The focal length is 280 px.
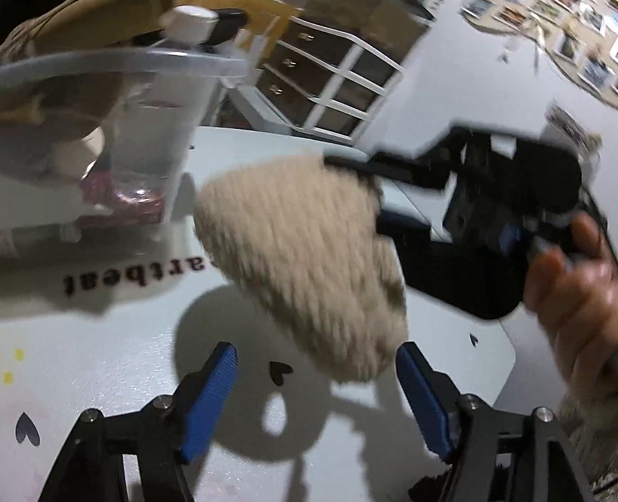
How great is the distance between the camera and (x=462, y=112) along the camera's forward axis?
0.518 meters

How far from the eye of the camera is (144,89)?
131mm

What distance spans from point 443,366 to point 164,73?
456 millimetres

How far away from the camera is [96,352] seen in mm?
176

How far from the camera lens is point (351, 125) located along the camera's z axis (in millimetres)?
730

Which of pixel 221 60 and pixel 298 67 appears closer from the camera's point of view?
pixel 221 60

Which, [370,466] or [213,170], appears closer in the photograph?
[370,466]

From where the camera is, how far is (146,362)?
0.642ft

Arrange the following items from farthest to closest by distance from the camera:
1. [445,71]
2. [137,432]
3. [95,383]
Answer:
1. [445,71]
2. [95,383]
3. [137,432]

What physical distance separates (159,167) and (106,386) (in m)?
0.192

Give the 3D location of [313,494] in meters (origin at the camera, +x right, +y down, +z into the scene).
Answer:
(0.002, 0.214, 0.173)

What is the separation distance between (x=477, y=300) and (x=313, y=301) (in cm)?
8.3

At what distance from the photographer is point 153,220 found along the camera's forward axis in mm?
251

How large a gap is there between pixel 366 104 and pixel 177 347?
0.738m

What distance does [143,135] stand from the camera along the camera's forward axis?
0.165 metres

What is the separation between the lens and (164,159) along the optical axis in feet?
0.659

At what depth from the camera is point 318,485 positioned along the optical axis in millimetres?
181

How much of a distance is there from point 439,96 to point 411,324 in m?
0.560

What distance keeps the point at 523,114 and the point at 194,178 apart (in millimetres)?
658

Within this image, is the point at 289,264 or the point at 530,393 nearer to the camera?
the point at 289,264

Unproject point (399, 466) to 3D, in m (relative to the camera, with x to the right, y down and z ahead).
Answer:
(0.099, 0.232, 0.218)

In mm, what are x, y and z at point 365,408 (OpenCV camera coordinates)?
(61, 169, 257)

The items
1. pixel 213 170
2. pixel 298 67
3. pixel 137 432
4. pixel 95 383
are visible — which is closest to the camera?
pixel 137 432
